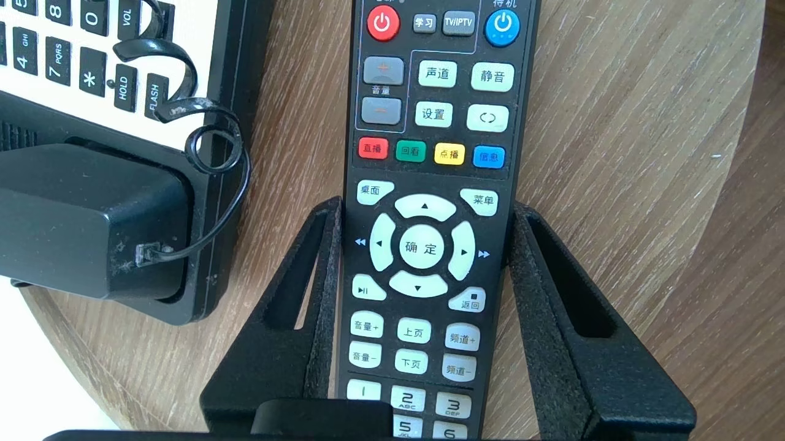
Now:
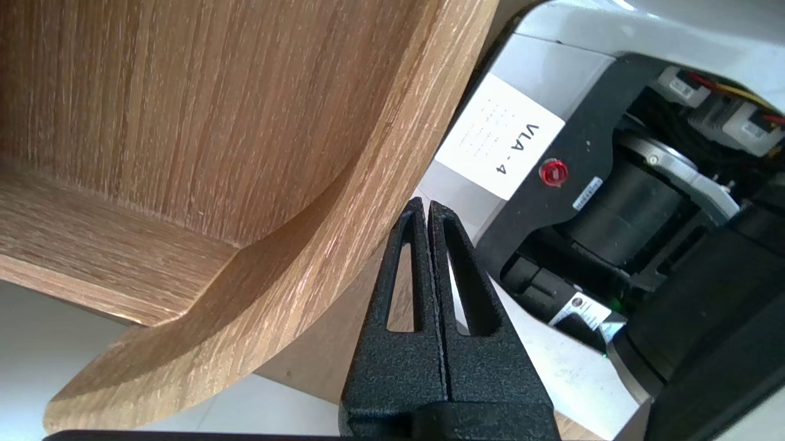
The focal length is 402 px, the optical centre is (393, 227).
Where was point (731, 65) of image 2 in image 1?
out of view
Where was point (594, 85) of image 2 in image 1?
out of view
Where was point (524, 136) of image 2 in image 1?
out of view
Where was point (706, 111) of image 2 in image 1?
out of view
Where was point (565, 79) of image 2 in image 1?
out of view
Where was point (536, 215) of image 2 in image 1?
out of view
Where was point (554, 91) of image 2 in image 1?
out of view
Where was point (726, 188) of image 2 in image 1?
out of view
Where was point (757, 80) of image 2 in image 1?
out of view
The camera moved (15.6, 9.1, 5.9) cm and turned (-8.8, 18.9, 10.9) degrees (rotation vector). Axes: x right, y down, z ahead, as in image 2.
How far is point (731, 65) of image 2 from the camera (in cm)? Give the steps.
Match in image 1: out of view, so can't triangulate
Depth by eye ≈ 38.1 cm
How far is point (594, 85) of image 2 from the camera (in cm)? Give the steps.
Match in image 1: out of view, so can't triangulate
Depth by eye ≈ 39.6 cm
